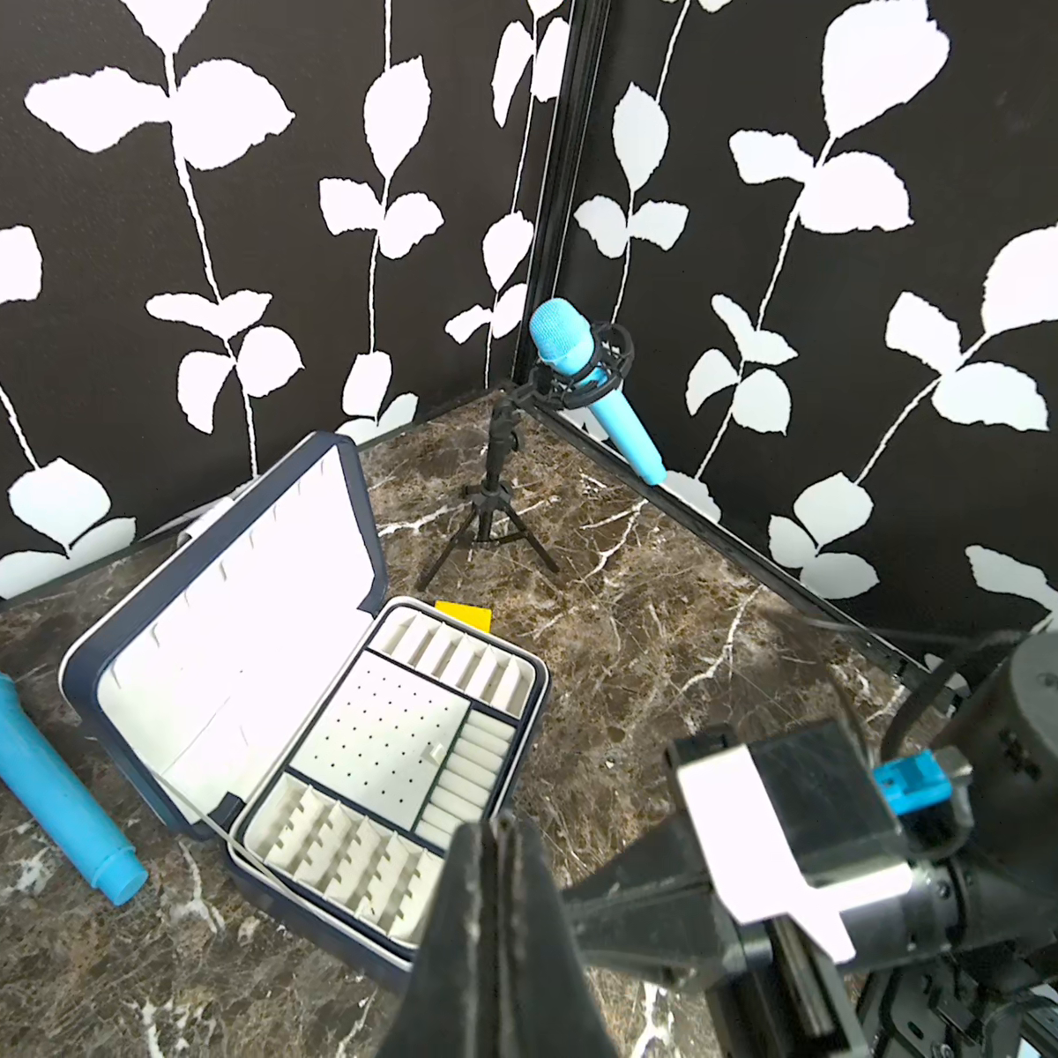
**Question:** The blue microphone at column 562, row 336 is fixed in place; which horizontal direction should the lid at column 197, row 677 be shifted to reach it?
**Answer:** right

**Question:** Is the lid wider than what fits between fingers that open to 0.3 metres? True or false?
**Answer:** false

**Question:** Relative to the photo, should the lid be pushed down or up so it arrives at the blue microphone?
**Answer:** up

